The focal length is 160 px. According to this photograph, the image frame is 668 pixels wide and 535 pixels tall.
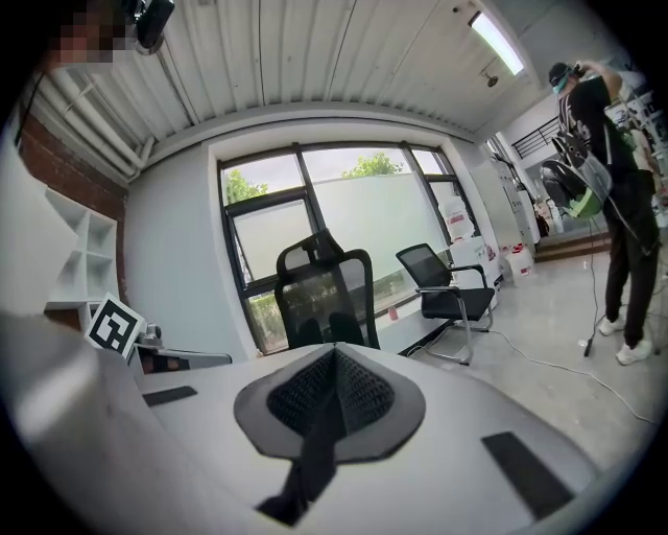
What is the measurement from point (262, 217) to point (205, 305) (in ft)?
3.377

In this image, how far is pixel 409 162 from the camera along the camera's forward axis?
209.1 cm

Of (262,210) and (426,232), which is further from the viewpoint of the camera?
(426,232)

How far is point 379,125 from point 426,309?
230.0cm

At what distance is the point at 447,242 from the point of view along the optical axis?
77.59 inches

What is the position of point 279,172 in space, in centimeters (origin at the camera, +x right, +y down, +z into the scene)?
(-65.8, -108.1, 165.1)

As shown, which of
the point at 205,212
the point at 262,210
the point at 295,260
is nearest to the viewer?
the point at 295,260

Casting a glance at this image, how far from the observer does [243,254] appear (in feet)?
4.912

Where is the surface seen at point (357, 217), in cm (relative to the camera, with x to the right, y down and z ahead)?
(24.9, -52.8, 172.1)

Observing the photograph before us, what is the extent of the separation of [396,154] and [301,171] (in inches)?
61.05

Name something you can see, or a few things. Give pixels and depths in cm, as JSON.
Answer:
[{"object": "chair", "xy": [323, 288], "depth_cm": 70.0}]

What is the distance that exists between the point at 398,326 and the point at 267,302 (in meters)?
1.246

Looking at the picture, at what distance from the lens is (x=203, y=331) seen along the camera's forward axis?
38.82 inches

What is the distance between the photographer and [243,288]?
1.362 metres

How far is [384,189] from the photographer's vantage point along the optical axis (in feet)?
6.151

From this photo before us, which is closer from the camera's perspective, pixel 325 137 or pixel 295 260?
pixel 295 260

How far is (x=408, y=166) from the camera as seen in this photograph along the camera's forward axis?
6.865ft

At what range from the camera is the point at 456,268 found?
4.182 ft
